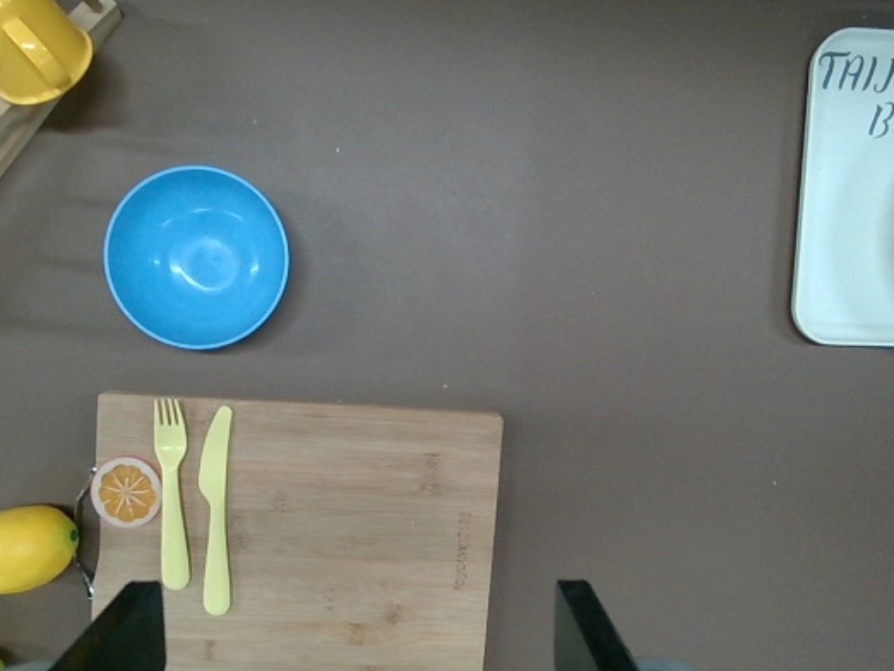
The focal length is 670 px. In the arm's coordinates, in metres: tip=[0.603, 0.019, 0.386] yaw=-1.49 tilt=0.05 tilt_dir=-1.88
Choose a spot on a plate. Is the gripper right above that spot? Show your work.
Plate: at (197, 255)
Going straight down, the gripper lands at: (369, 369)
Offset right in the image ≈ -0.133 m
Offset up in the image ≈ 0.096 m
Image right, in the arm's axes = (cos(yaw), sin(yaw)) = (cos(-1.49), sin(-1.49)) = (0.081, -0.997)
Image up, in the arm's axes = (-sin(yaw), cos(yaw)) = (0.997, 0.081)
Move = offset right × image right + offset up × image up = -0.133 × (0.081, -0.997) + 0.096 × (0.997, 0.081) = (0.085, 0.140) m
Goal = tip + move = (0.603, 0.019) + (0.085, 0.140) = (0.688, 0.159) m
Length of the move = √(0.085² + 0.140²) = 0.164 m
Lined up (within 0.02 m)? 0.164 ≥ 0.02, so no
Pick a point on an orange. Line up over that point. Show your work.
Orange: at (125, 490)
Going straight down, the gripper lands at: (369, 369)
Offset right in the image ≈ -0.198 m
Offset up in the image ≈ -0.089 m
Image right, in the arm's axes = (cos(yaw), sin(yaw)) = (cos(-1.49), sin(-1.49)) = (0.081, -0.997)
Image up, in the arm's axes = (-sin(yaw), cos(yaw)) = (0.997, 0.081)
Move = offset right × image right + offset up × image up = -0.198 × (0.081, -0.997) + (-0.089) × (0.997, 0.081) = (-0.105, 0.190) m
Goal = tip + move = (0.603, 0.019) + (-0.105, 0.190) = (0.498, 0.209) m
Length of the move = √((-0.105)² + 0.190²) = 0.217 m
Lined up before moving (within 0.02 m)? 0.217 ≥ 0.02, so no
